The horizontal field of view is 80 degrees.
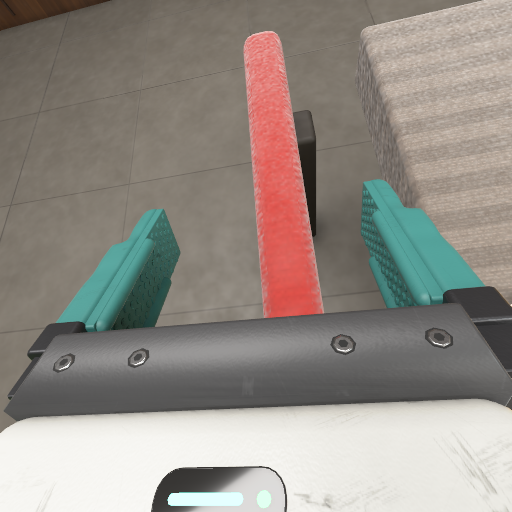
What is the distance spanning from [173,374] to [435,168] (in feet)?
1.318

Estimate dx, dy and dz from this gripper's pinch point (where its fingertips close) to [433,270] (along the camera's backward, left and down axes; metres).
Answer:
(0.068, -0.046, 0.022)

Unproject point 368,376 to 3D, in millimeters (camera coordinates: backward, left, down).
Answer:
(-54, -20, 21)

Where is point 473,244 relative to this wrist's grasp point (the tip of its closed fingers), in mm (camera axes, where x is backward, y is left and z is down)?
(-169, -226, 6)

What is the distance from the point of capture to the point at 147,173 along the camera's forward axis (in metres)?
1.122

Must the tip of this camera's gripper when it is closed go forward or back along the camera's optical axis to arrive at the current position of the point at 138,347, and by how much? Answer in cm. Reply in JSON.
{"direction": "back", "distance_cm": 8.4}

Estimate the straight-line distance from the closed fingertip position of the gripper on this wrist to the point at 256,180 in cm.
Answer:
21.6

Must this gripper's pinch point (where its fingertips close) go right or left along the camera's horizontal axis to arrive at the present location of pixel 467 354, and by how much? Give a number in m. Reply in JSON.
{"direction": "right", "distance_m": 0.034}

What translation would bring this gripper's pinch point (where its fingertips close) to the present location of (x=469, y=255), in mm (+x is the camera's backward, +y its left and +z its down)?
(-165, -220, 17)

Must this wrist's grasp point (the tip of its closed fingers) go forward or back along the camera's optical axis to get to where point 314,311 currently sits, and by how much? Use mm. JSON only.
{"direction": "forward", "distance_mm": 130}

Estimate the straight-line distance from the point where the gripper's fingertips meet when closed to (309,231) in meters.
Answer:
0.179

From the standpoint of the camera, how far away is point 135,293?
115 mm

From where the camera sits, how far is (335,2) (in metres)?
1.308

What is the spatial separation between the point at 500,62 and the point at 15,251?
1.397m

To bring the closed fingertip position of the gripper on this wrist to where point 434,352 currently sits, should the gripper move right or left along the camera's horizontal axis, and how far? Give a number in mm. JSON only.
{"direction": "right", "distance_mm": 29}

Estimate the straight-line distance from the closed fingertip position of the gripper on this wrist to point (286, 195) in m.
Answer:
0.190

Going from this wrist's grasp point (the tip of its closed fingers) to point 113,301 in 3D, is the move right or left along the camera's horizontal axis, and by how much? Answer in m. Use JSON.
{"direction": "left", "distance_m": 0.050}

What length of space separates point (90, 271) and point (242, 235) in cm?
51.9

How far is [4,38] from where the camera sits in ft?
5.633

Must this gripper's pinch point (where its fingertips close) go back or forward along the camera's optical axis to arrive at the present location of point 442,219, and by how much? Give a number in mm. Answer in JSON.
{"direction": "forward", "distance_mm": 185}
